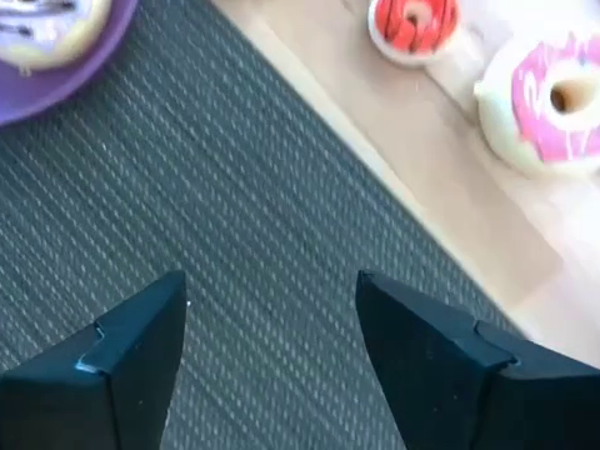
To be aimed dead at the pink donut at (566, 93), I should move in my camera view up.
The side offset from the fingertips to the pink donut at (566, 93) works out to 17.1cm to the right.
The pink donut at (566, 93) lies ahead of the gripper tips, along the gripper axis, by 14.2cm.
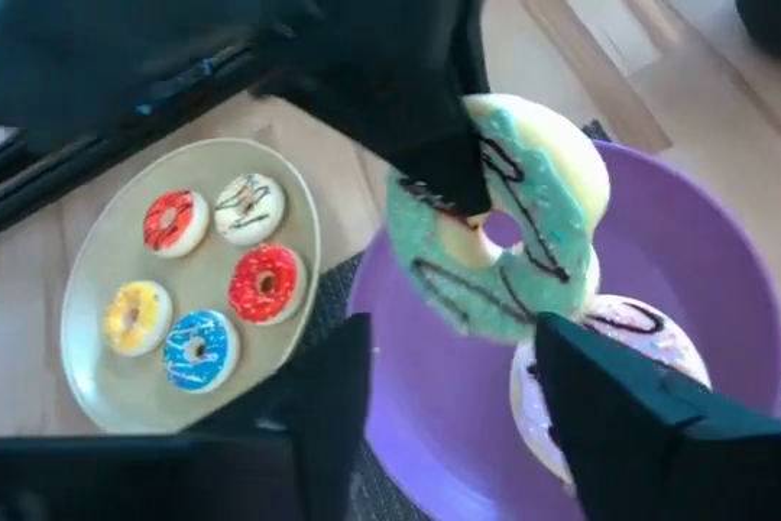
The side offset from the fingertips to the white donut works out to 8.5cm to the right.
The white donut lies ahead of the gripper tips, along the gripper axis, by 7.6cm.
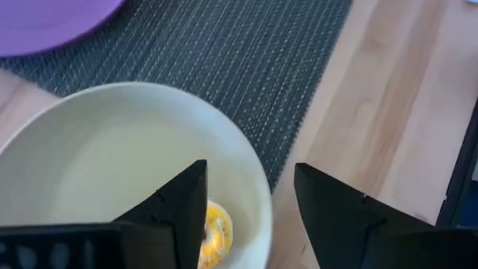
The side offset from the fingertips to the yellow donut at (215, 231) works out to 2.2cm to the left.
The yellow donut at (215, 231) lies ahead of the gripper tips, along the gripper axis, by 5.4cm.
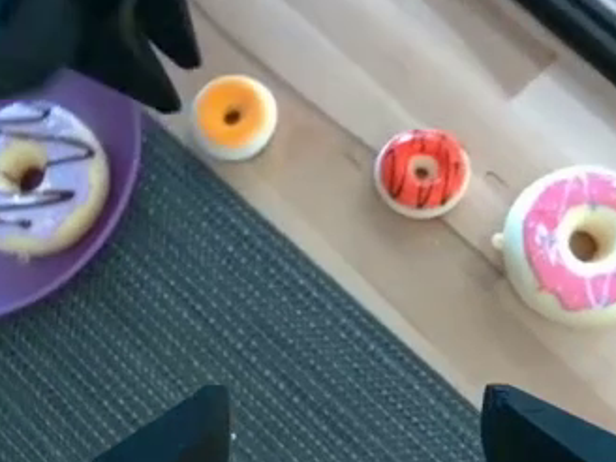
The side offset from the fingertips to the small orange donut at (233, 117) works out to 5.5cm to the left.
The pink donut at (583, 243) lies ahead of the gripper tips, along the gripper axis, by 22.0cm.
